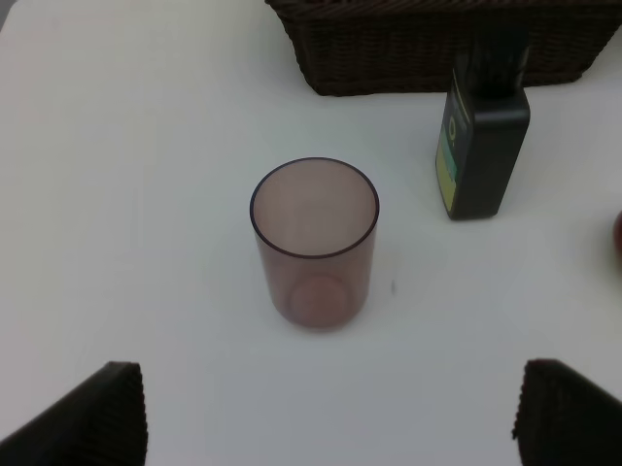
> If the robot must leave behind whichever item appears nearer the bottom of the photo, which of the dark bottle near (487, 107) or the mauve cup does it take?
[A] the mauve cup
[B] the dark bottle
[B] the dark bottle
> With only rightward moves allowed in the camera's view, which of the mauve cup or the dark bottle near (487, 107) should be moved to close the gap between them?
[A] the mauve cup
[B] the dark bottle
[A] the mauve cup
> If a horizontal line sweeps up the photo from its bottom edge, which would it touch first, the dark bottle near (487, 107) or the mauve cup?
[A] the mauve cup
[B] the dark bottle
[A] the mauve cup
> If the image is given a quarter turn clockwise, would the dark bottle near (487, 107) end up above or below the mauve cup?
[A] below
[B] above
[A] below
